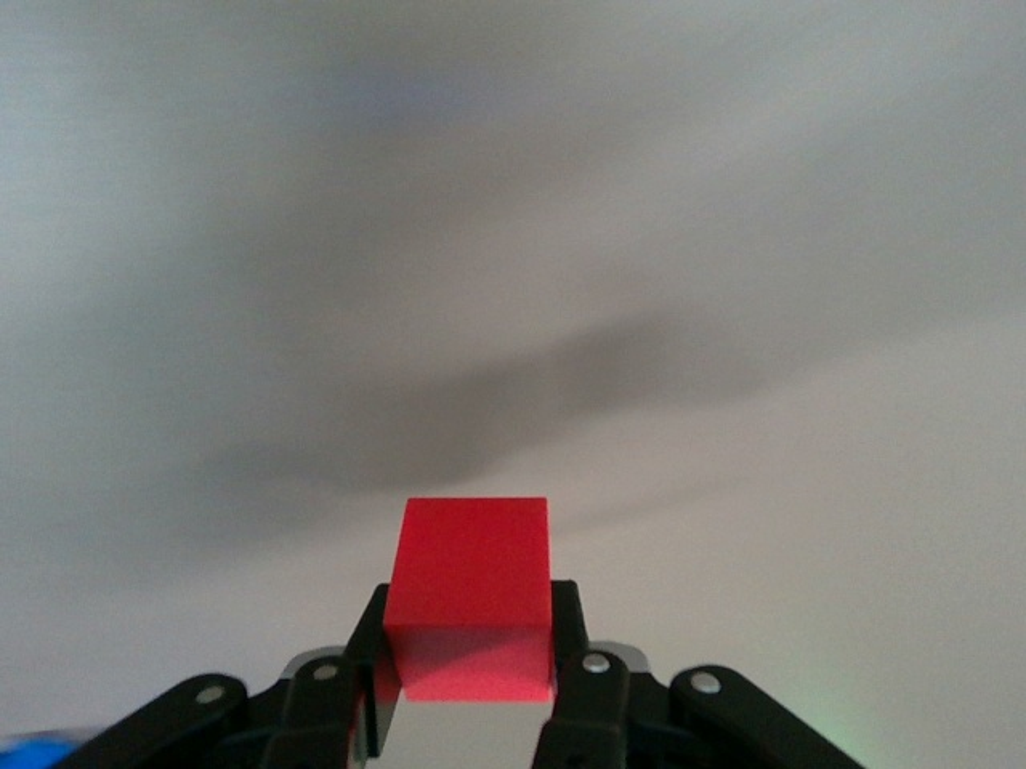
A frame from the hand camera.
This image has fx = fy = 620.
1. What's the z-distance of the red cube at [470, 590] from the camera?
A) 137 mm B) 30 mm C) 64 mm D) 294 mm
A) 137 mm
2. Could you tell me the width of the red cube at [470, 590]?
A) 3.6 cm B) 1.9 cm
A) 3.6 cm
